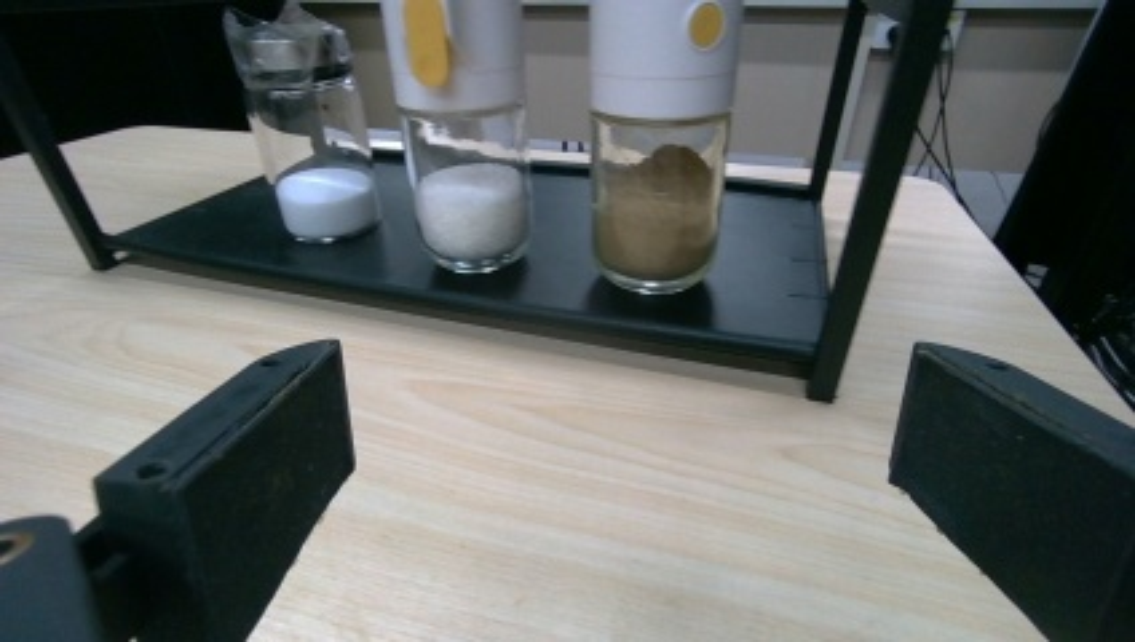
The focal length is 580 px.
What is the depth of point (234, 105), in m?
1.305
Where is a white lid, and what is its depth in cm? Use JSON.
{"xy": [665, 41], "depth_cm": 20.8}
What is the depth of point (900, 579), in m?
0.160
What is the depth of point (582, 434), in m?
0.211
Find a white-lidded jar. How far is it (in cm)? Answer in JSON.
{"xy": [456, 44], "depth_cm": 22.7}
